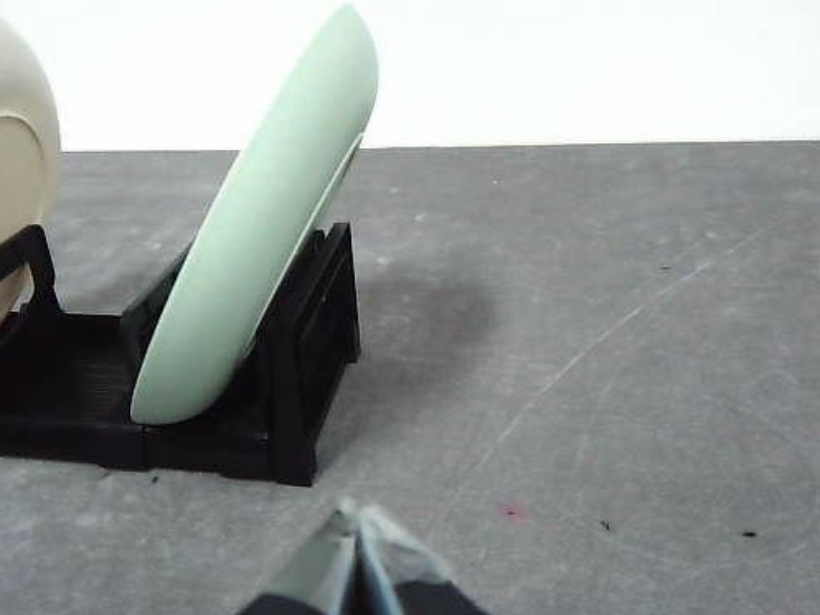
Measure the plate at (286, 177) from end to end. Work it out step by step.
Physical size ≈ 17.4 cm
Endpoints: (150, 423), (366, 28)
Size in the image = √((366 − 150)² + (423 − 28)²) = 450 px
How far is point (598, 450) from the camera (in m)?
0.34
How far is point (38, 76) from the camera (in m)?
0.37
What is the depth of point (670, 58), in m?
0.69
